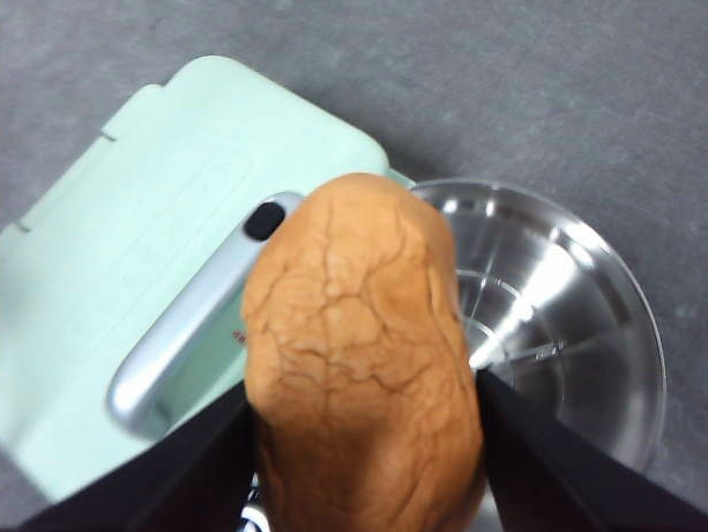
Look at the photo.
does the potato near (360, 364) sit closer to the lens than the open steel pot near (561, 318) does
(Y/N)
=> Y
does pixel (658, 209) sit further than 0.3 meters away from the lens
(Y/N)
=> Y
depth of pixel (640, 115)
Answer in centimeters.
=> It's 39.2 centimeters away.
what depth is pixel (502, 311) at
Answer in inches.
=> 10.4 inches or so.
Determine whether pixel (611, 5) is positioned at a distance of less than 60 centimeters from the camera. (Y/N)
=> Y
